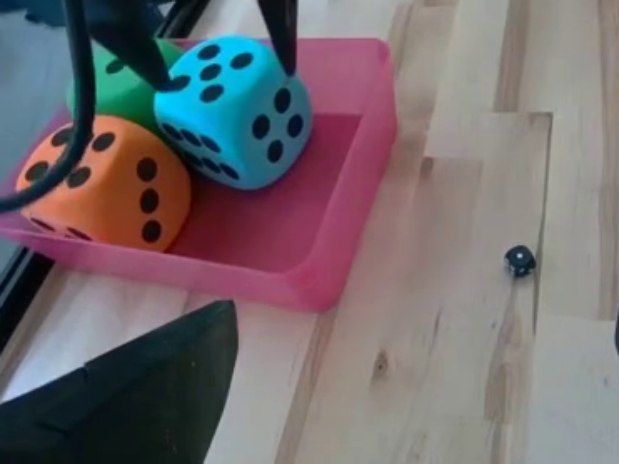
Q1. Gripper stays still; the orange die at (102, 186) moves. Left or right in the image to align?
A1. Right.

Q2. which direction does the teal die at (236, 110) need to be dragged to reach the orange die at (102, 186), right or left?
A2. Left.

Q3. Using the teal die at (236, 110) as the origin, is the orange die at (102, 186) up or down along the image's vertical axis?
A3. Down.

